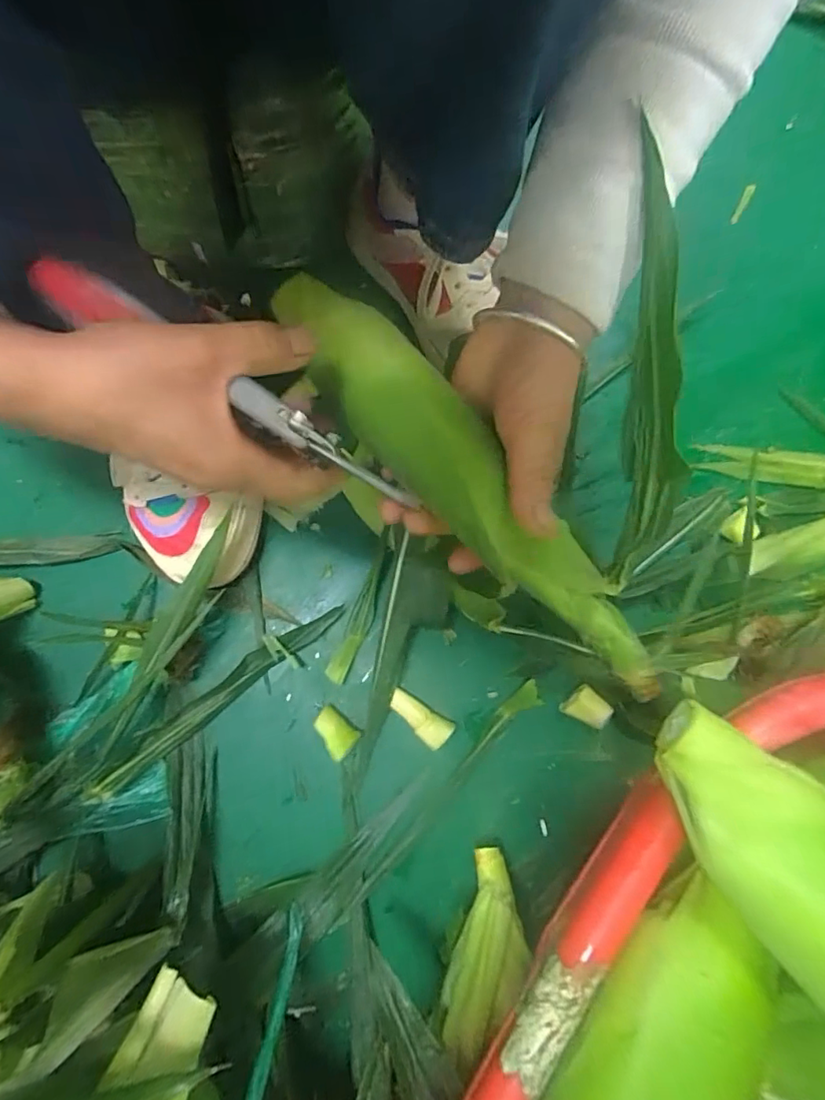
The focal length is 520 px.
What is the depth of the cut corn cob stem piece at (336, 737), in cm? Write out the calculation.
Edges: (316, 716), (351, 751)
Physical size: about 3.9 cm
Size in pixels = sqrt((351 - 316)^2 + (751 - 716)^2) = 49 px
Distance from the camera = focal length * physical size / size in pixels = 520 * 3.9 / 49 = 41.4 cm
